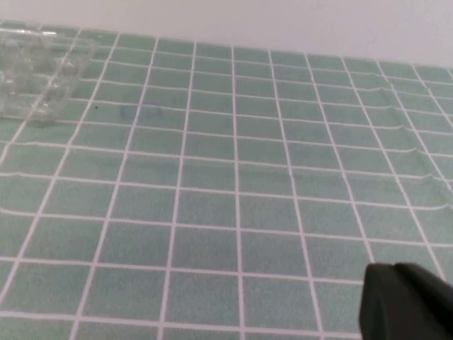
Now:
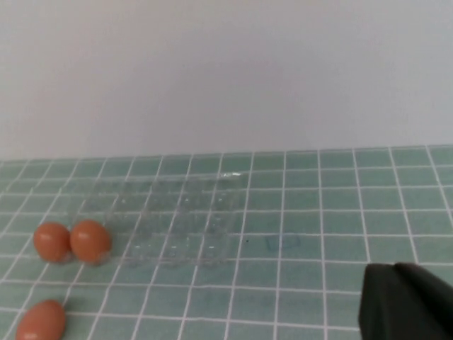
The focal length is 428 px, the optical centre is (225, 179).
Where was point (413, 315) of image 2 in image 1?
on the gripper
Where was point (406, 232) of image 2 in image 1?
[278, 115]
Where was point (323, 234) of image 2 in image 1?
[189, 110]
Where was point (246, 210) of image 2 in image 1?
[101, 80]
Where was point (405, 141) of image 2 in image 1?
[286, 44]
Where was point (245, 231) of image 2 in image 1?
[96, 98]
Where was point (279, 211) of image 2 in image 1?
[141, 85]
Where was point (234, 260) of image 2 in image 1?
[76, 122]
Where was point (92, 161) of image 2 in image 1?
out of view
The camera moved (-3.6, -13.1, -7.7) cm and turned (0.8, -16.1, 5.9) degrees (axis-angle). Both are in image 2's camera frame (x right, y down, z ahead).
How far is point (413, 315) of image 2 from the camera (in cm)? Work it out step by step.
Same point in image 1: it moves with the camera, so can't triangulate
Depth by eye ~ 8.8 cm
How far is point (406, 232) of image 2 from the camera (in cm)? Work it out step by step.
Same point in image 1: (278, 115)
Lens distortion: small
Without the rotation = (278, 115) rotated by (-0.8, 16.1, -5.9) degrees = (400, 104)
Shift in y = 104 - 232 = -128 px
Pixels from centre = 104 - 179 = -75 px
Depth = (focal length * move down - pixels from centre * move ahead) / shift = (428 * (-13.1) - (-75) * (-7.7)) / (-128) = (-5606.8 - 577.5) / (-128) = -6184.3 / (-128) = 48.3 cm
